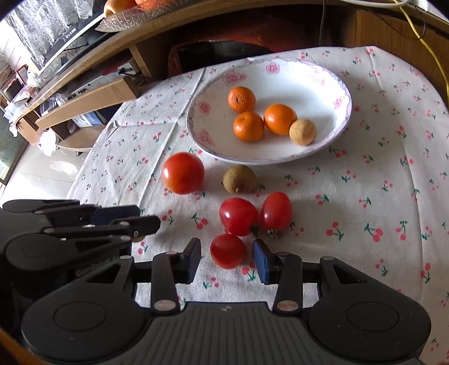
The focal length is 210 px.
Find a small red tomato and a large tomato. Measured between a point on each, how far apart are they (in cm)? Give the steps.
Small red tomato: at (183, 171), depth ≈ 18.9 cm
Large tomato: at (239, 214), depth ≈ 16.2 cm
Gap in the image plane ≈ 6.2 cm
Depth gap = 18.9 − 16.2 = 2.7 cm
Straight-line distance = √(gap in the image plane² + depth gap²) = √(6.2² + 2.7²) = 6.8 cm
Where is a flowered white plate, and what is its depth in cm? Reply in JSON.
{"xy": [303, 85], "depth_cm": 22.9}
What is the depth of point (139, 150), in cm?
28.0
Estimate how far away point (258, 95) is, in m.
0.248
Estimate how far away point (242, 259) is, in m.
0.153
